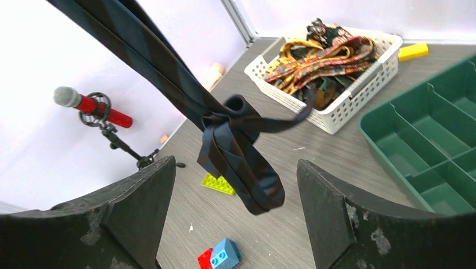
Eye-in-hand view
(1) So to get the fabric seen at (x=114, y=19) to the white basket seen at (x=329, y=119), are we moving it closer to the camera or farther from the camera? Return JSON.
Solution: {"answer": "farther"}
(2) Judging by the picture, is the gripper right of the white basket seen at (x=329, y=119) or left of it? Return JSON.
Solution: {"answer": "left"}
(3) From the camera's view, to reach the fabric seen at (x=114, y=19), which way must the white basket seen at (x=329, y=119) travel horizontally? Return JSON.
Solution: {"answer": "left"}
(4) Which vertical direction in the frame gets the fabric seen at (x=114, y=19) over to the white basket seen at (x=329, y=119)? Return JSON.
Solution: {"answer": "down"}
